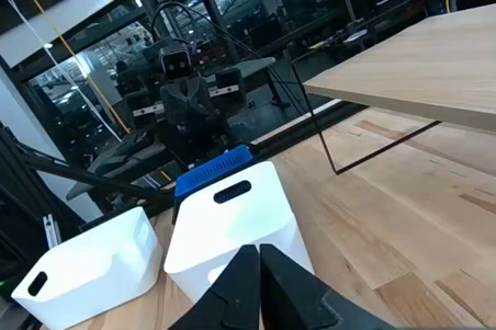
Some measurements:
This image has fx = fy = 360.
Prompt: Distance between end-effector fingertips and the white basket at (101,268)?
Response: approximately 425 millimeters

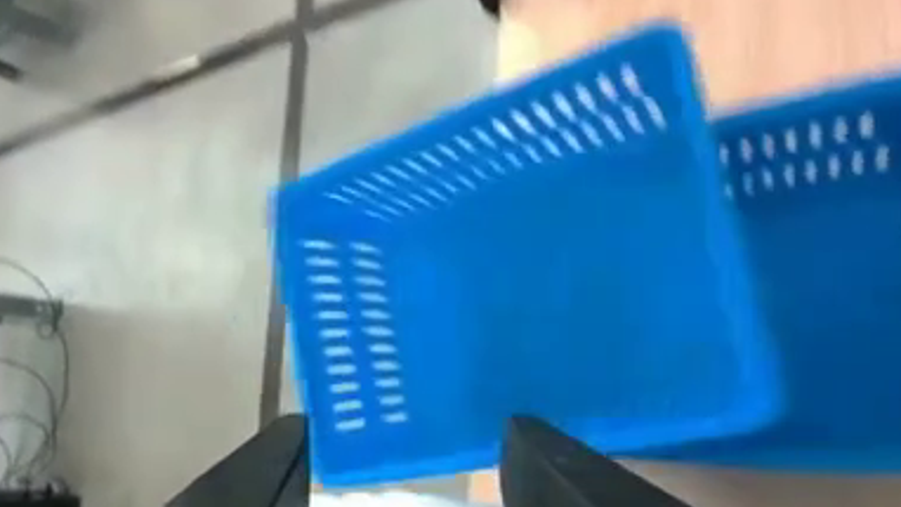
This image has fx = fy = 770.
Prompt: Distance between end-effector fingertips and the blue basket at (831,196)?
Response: approximately 233 millimeters

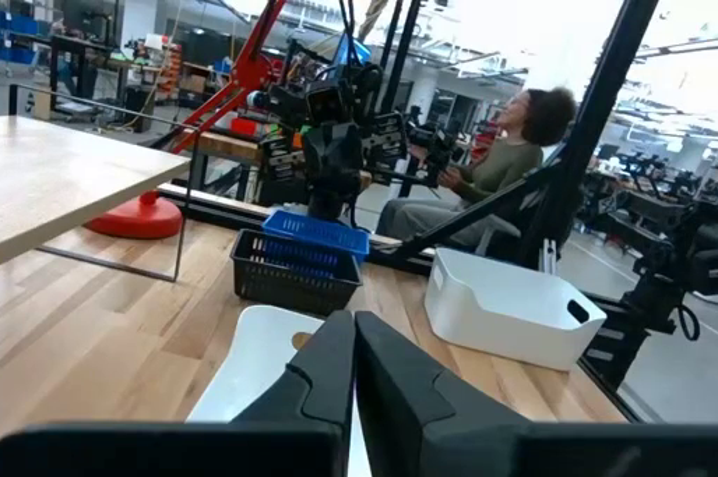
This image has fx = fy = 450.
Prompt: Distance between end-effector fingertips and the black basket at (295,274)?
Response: approximately 424 millimeters

